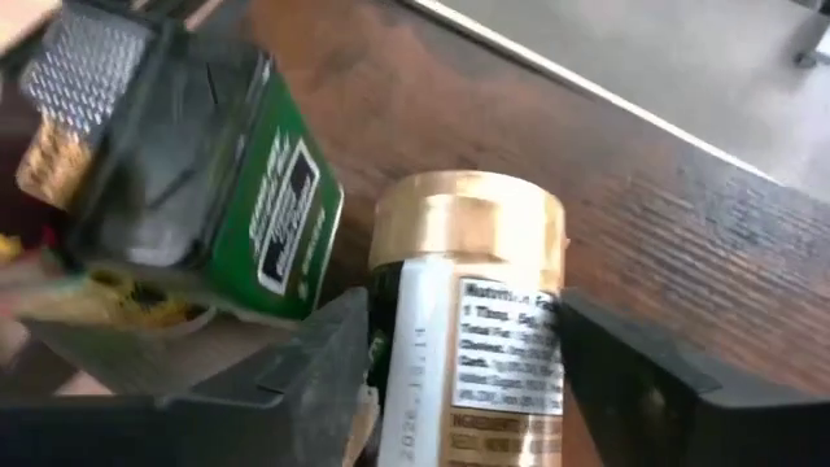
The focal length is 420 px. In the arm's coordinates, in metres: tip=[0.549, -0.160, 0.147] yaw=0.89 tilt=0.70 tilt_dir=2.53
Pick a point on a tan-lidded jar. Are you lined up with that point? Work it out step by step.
Tan-lidded jar: pixel (467, 326)
Where the gripper would land if it went straight down: (464, 306)
Gap right in the picture ≈ -0.001 m
Gap up in the picture ≈ -0.007 m
Picture right, in the arm's axes = (cos(yaw), sin(yaw)) = (cos(0.89), sin(0.89)) = (0.629, 0.777)
Picture up, in the arm's axes = (-sin(yaw), cos(yaw)) = (-0.777, 0.629)
Move = gap right * picture right + gap up * picture up = -0.001 * (0.629, 0.777) + (-0.007) * (-0.777, 0.629) = (0.005, -0.005) m
New position = tip + move = (0.549, -0.160) + (0.005, -0.005) = (0.554, -0.165) m
Distance to move = sqrt(0.005^2 + (-0.005)^2) = 0.007 m
Lined up (within 0.02 m)? 0.007 < 0.02, so yes
